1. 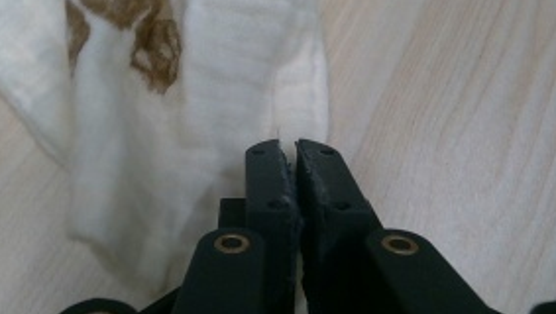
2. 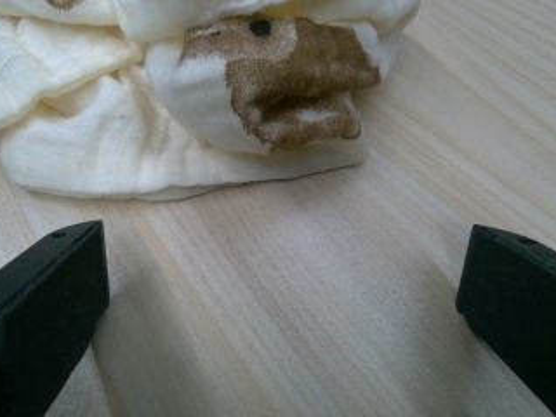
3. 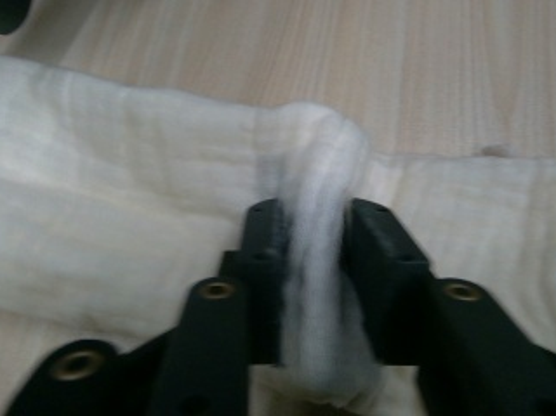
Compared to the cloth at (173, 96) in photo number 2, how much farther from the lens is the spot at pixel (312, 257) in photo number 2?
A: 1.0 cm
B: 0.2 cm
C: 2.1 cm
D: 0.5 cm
C
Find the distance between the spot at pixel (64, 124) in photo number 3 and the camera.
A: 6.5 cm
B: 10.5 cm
B
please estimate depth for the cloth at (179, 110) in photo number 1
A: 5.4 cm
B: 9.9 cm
B
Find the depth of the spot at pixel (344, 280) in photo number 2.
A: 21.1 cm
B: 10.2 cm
B
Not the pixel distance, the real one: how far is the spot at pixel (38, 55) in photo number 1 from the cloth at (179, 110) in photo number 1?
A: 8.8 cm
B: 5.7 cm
B
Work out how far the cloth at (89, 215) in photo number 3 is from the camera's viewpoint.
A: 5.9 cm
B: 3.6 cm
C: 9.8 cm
C
